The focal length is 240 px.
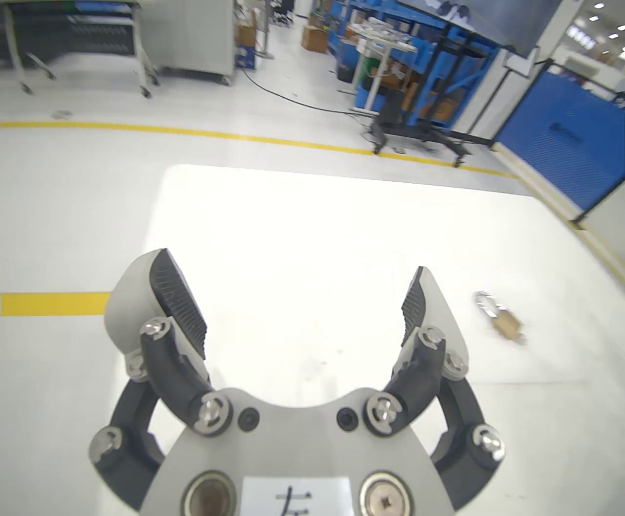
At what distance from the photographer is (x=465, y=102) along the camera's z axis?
2.604 meters

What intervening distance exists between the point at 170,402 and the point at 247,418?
0.023 meters

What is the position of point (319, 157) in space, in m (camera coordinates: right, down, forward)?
(0.130, -0.841, 1.948)

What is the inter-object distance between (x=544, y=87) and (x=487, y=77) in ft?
1.970

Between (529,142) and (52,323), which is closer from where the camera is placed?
(52,323)

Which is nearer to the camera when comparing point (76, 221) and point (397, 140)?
point (76, 221)

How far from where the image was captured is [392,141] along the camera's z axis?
244.5cm

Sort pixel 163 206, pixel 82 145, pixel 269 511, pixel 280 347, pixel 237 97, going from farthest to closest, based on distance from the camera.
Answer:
pixel 237 97 > pixel 82 145 > pixel 163 206 > pixel 280 347 > pixel 269 511

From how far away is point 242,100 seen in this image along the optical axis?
2.309 m

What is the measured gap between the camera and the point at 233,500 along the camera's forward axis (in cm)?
4.6

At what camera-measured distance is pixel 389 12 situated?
2.616m

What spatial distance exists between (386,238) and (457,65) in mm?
2576

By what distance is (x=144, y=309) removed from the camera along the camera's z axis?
8.2 centimetres

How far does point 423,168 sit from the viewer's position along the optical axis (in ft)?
7.279

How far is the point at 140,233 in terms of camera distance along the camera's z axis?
3.688 feet

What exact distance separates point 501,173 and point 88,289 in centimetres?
365.0

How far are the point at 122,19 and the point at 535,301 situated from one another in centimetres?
303.2

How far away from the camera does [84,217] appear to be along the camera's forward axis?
3.636 feet

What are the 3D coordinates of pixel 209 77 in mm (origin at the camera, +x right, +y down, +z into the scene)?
(-1060, -2020, 2523)

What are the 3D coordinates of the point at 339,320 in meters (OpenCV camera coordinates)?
(0.045, 0.077, 0.291)

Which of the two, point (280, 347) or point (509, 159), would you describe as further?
point (509, 159)

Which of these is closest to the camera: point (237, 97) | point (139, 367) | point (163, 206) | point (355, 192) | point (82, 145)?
point (139, 367)

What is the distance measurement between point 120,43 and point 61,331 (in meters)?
2.420
